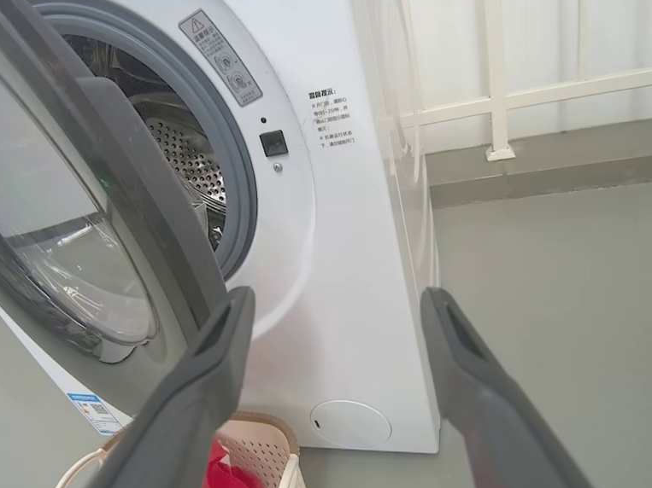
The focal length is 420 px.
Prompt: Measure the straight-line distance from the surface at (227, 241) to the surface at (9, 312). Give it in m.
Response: About 0.306 m.

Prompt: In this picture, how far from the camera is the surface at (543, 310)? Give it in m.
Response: About 0.690 m.

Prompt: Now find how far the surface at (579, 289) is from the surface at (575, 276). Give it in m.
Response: About 0.037 m.

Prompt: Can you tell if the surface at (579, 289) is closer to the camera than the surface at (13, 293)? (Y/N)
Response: N.

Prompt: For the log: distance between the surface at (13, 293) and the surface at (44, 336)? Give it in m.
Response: About 0.062 m.

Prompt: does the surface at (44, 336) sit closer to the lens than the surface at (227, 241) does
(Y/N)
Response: N.

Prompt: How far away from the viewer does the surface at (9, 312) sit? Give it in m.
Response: About 0.497 m.

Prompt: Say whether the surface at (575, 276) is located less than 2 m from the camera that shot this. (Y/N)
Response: Y.

